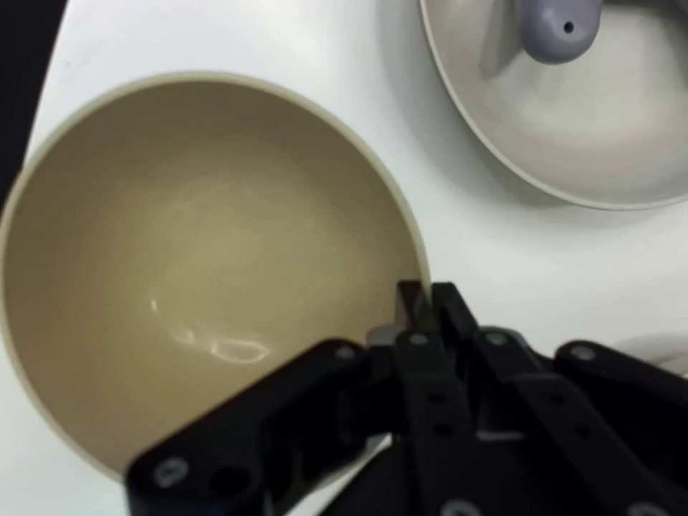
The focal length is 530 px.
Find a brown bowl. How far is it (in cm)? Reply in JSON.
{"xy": [196, 216], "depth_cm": 22.9}
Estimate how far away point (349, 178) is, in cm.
19.5
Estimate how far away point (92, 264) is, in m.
0.21
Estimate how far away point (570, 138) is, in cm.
28.0
